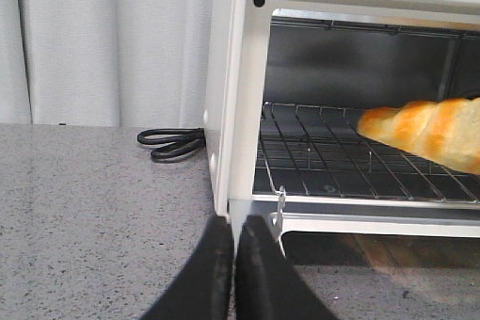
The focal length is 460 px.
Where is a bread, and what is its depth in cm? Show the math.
Pixel: (474, 136)
Edges: (446, 166), (455, 99)
Apparent span = sqrt((455 - 446)**2 + (166 - 99)**2) = 68 px
Physical span ~ 5.3 cm
Distance = focal length * physical span / apparent span = 460 * 5.3 / 68 = 35.9 cm
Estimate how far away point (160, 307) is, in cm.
6.9
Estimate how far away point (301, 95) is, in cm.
59.0
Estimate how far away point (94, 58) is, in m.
0.60
